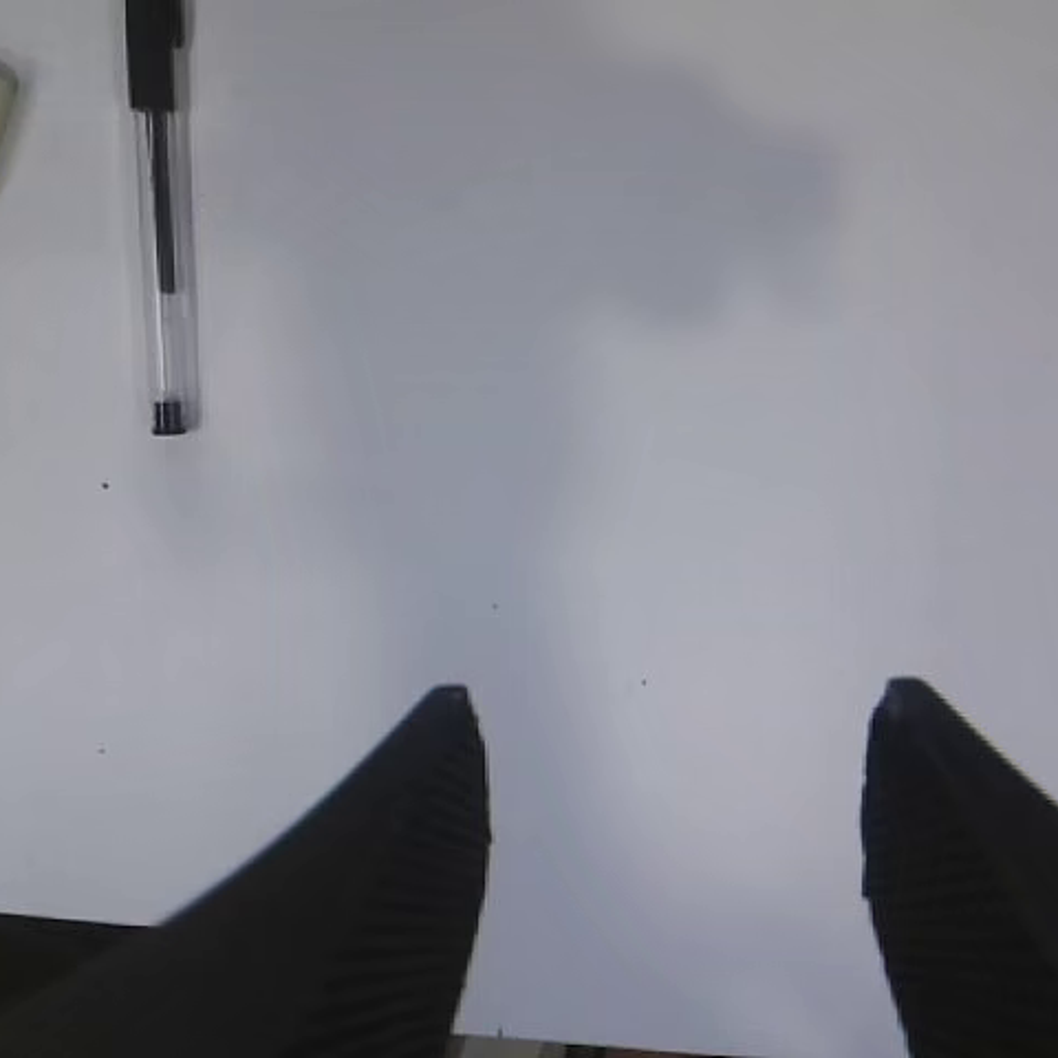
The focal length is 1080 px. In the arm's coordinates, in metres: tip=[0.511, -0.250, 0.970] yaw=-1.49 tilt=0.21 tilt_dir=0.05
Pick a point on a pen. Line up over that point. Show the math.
Pen: at (155, 219)
Spot straight below the gripper: (653, 442)
Gap right in the image: about -0.129 m
Gap up in the image: about 0.058 m
Image right, in the arm's axes = (cos(yaw), sin(yaw)) = (cos(-1.49), sin(-1.49)) = (0.081, -0.997)
Image up, in the arm's axes = (-sin(yaw), cos(yaw)) = (0.997, 0.081)
Move = gap right * image right + gap up * image up = -0.129 * (0.081, -0.997) + 0.058 * (0.997, 0.081) = (0.047, 0.133) m
Target = tip + move = (0.511, -0.250) + (0.047, 0.133) = (0.558, -0.117) m
Distance to move = sqrt(0.047^2 + 0.133^2) = 0.141 m
Lined up already (within 0.02 m)? 0.141 >= 0.02, so no
